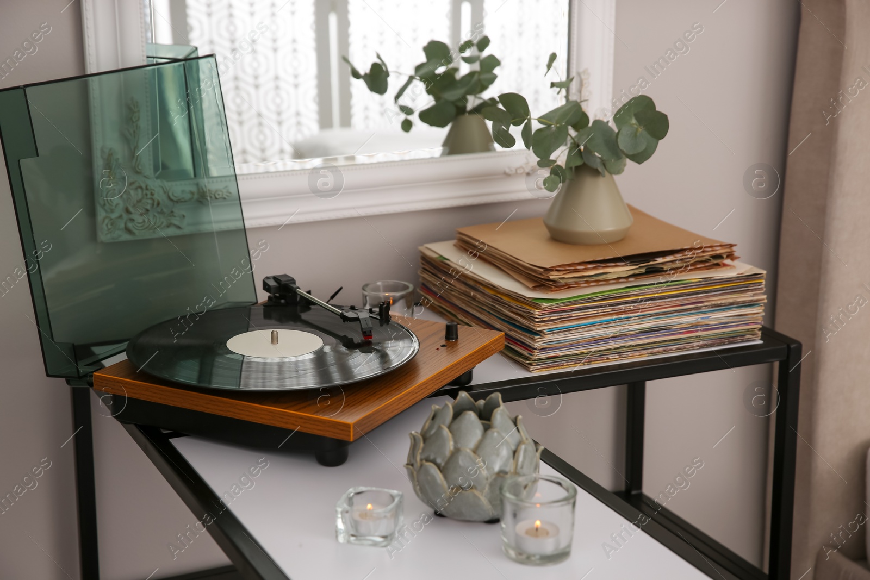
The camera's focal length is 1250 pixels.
[request] Range to the ceramic vase at (588, 210)? [centimeters]
[reply] 154
[request] Which one's nearer, the glass votive candle holder at (538, 518) or the turntable at (288, 372)?
[reply] glass votive candle holder
[request] Check whether the distance from the camera to the turntable wooden base is below 250 cm.
[reply] yes
